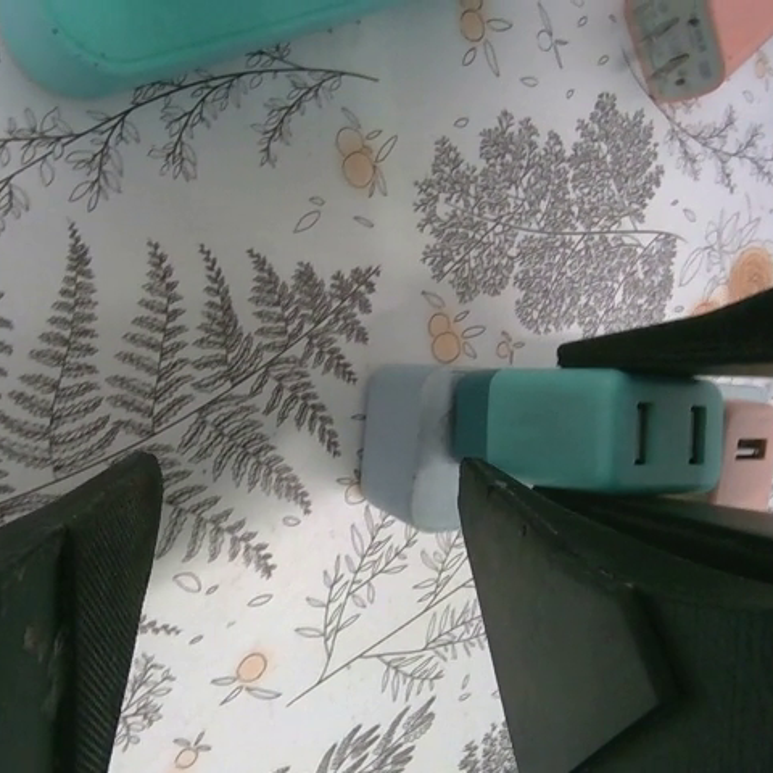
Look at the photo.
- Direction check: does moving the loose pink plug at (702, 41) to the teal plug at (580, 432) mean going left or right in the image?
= left
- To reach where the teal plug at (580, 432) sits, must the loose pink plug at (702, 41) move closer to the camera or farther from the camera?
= closer
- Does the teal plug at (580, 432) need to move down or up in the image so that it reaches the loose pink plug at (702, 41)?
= up
